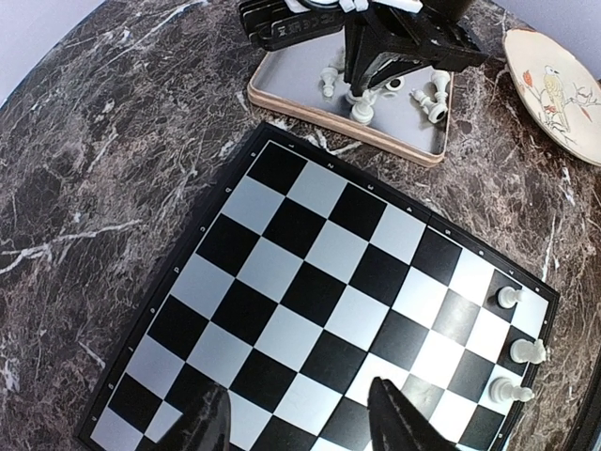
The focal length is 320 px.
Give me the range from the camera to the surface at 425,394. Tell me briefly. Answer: Estimated at 18.0 cm.
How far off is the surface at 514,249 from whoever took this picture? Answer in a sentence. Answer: The surface at 514,249 sits about 22.6 cm away.
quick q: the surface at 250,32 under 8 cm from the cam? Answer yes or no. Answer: No
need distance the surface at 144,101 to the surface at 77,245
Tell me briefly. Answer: Estimated: 13.8 cm.
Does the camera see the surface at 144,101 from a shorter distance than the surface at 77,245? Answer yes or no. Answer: No
